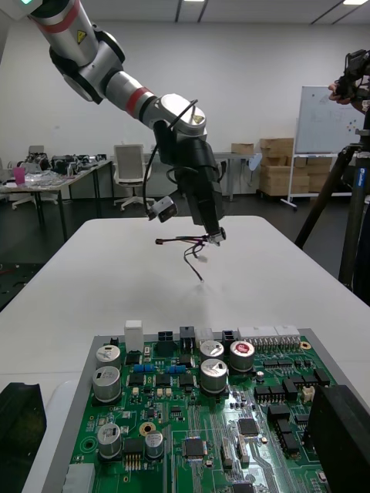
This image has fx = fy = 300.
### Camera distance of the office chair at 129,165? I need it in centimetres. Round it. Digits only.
422

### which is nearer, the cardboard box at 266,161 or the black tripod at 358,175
black tripod

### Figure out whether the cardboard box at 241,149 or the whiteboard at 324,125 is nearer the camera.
whiteboard

